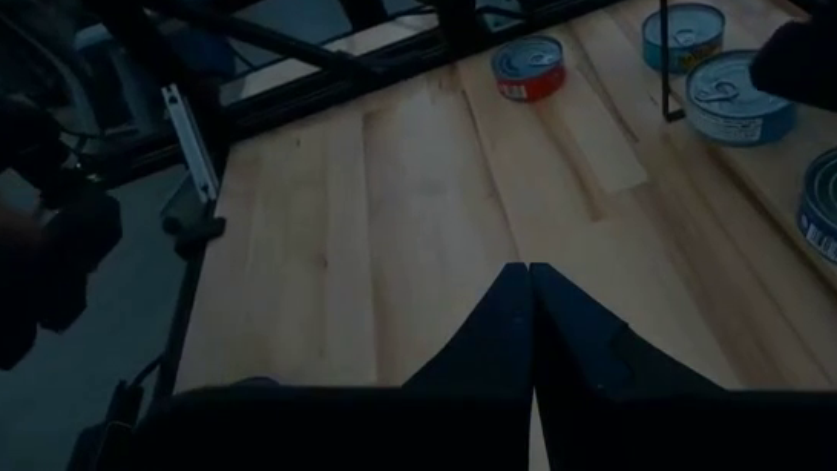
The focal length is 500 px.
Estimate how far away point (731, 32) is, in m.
0.560
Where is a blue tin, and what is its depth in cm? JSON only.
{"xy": [742, 117], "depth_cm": 37.9}
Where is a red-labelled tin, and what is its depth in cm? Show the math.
Position in the image: (528, 62)
Endpoints: (495, 78), (563, 61)
Apparent size = √((563 − 495)² + (78 − 61)²) = 70 px
Real size ≈ 8.1 cm
Distance = focal length × real size ÷ apparent size = 500 × 8.1 ÷ 70 = 57.9 cm
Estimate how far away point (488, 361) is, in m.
0.063
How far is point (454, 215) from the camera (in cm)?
49.8
